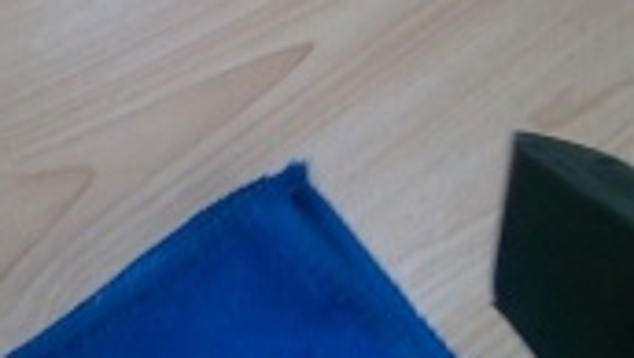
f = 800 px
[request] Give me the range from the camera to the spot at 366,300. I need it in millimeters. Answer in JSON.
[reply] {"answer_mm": 183}
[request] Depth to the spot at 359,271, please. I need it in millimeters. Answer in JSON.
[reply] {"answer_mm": 186}
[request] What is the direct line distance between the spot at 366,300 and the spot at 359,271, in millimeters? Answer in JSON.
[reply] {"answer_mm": 7}
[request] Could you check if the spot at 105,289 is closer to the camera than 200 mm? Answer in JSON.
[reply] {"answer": true}
